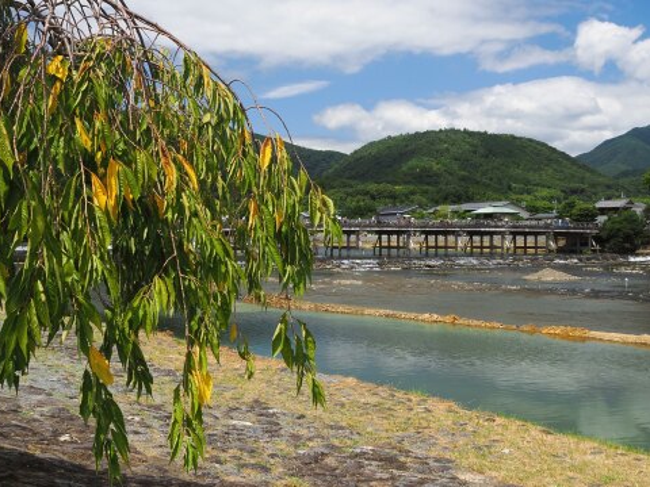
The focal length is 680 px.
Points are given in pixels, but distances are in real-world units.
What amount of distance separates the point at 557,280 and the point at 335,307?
2466 cm

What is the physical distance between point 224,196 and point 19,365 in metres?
1.73

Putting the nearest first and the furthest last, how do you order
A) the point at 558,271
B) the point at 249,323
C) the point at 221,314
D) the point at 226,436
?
the point at 221,314 → the point at 226,436 → the point at 249,323 → the point at 558,271

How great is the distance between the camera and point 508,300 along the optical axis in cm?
3920

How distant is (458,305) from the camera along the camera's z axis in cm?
3716

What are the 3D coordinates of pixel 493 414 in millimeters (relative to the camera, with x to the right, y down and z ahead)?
(3544, 3602, 14324)

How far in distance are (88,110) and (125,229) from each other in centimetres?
69

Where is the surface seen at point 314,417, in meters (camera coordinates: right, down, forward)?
(-0.19, 3.21, 12.60)

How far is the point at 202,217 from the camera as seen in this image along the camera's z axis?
3399mm

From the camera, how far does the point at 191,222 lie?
3361 mm

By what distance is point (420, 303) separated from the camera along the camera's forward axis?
37.6m

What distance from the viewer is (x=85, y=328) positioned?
2715mm

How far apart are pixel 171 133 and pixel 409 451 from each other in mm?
8282

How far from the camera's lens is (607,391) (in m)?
18.3

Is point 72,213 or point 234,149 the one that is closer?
point 72,213

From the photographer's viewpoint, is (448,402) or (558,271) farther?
(558,271)

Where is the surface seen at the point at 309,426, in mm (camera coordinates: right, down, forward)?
(-272, 3199, 11901)

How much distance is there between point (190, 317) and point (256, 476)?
6.03 m

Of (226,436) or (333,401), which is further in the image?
(333,401)

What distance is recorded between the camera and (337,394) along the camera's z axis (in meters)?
15.1

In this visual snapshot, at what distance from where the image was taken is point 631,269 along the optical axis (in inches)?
2518

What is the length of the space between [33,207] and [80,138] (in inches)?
20.2

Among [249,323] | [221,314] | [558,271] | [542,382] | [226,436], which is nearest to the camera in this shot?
[221,314]
